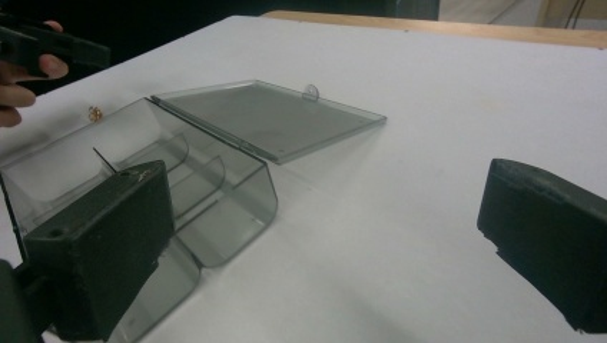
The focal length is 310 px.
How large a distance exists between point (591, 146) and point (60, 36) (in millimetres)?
470

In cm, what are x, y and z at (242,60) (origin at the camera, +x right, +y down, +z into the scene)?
(-8.5, -15.5, 43.7)

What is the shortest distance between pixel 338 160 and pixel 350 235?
0.07 metres

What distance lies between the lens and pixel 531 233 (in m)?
0.07

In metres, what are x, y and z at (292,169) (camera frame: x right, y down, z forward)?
(-0.008, -0.001, 0.240)

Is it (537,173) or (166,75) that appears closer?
(537,173)

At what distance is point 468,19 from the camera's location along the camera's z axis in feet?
7.46

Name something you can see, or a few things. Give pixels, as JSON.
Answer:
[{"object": "open clear box", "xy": [216, 207]}]

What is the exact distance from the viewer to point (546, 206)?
66 mm

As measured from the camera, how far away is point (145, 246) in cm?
7.5

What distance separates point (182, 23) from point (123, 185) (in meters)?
0.87

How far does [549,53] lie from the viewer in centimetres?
30.8

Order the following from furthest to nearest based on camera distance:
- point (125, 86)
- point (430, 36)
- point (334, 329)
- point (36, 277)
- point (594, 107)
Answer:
point (125, 86) → point (430, 36) → point (594, 107) → point (334, 329) → point (36, 277)

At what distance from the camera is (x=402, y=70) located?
333mm

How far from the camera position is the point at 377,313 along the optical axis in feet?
0.49

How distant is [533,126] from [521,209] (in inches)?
8.04

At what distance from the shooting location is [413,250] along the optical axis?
17.0 cm

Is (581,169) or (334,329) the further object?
(581,169)
